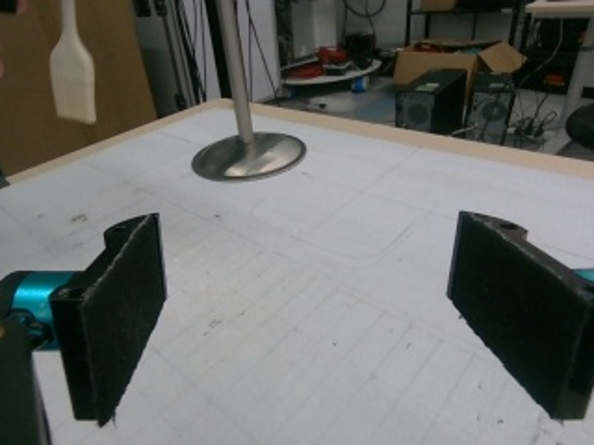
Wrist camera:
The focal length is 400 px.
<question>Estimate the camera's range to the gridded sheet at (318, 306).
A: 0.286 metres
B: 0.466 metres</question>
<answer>A</answer>
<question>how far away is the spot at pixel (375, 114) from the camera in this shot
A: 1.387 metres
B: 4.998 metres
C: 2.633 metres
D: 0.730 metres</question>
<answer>C</answer>
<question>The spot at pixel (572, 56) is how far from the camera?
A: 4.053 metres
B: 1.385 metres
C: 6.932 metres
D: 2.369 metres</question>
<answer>D</answer>
